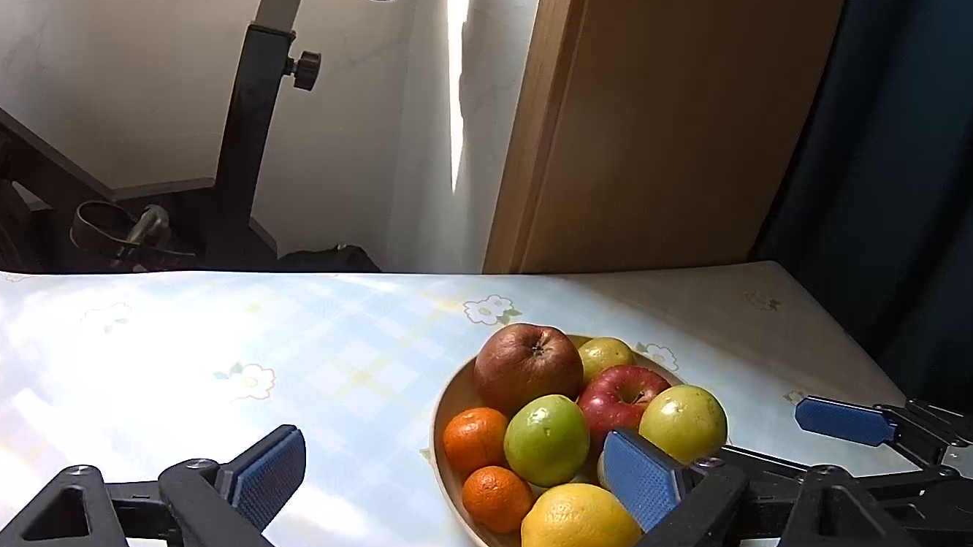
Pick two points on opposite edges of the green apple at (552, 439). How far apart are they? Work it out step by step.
True size ≈ 4.3 cm
Edge pixels: (504, 456), (588, 428)
Apparent size = sqrt((588 - 504)^2 + (456 - 428)^2) = 89 px
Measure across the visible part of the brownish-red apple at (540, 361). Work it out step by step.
True size ≈ 6.2 cm
Edge pixels: (475, 382), (577, 350)
Apparent size = sqrt((577 - 475)^2 + (382 - 350)^2) = 107 px
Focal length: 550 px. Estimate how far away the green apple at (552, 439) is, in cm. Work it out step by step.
Distance from the camera = focal length * true size / apparent size = 550 * 4.3 / 89 = 26.6 cm
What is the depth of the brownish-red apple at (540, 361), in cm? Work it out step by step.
Distance from the camera = focal length * true size / apparent size = 550 * 6.2 / 107 = 31.9 cm
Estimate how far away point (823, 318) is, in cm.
50.6
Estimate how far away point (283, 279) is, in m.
0.434
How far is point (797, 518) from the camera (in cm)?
7.3
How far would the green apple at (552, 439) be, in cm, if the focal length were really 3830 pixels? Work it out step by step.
Distance from the camera = focal length * true size / apparent size = 3830 * 4.3 / 89 = 185.0 cm
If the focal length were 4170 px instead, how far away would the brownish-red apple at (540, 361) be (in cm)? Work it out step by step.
Distance from the camera = focal length * true size / apparent size = 4170 * 6.2 / 107 = 241.6 cm
